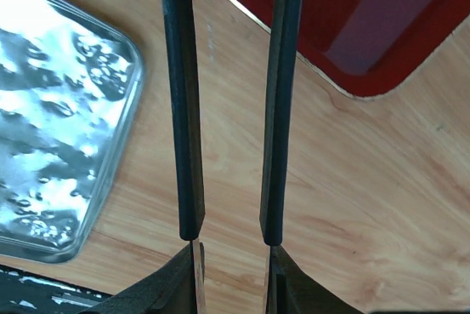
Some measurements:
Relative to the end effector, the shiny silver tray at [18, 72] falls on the left.
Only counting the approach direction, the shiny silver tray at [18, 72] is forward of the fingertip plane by 10.2cm.
